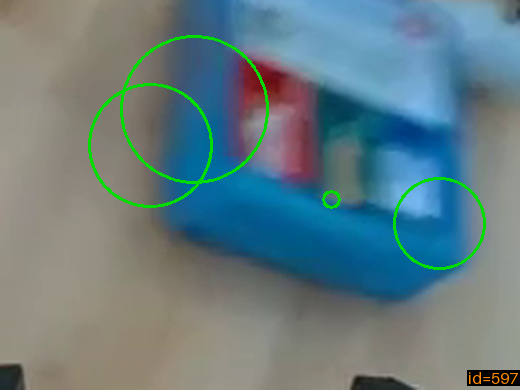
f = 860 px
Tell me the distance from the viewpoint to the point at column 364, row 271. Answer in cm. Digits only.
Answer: 42.4
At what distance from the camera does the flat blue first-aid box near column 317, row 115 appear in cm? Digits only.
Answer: 41.3
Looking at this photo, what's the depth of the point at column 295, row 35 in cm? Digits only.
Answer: 42.7
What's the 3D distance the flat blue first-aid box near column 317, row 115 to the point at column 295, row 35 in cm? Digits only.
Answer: 4.3
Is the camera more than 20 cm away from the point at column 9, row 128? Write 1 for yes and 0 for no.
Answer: 1
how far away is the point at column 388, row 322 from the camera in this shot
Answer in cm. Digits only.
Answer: 46.6
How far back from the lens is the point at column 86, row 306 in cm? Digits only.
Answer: 37.0
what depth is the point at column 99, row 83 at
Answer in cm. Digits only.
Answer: 43.9
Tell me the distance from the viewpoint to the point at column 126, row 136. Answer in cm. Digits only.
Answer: 43.2
